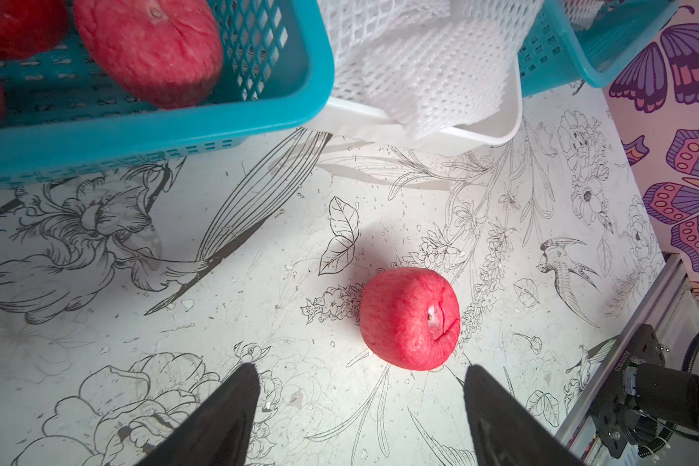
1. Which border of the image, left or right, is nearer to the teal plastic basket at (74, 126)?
left
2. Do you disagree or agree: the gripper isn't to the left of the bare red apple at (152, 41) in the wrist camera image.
agree
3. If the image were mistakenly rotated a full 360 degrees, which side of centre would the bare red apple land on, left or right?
left
